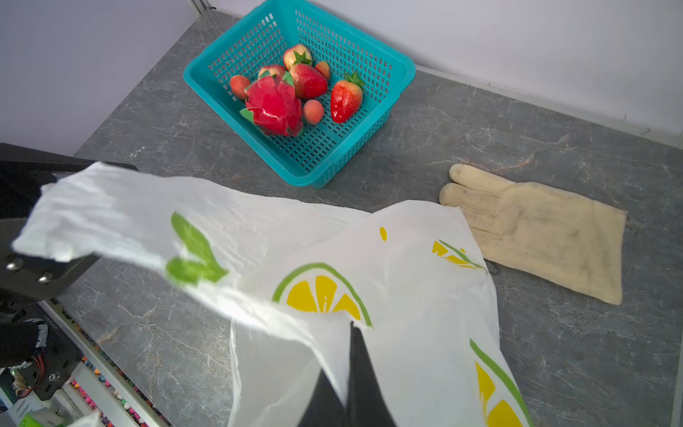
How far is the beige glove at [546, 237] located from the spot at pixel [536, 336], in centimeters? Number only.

13.0

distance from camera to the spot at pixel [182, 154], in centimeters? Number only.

51.2

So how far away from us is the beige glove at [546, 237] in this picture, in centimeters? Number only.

34.9

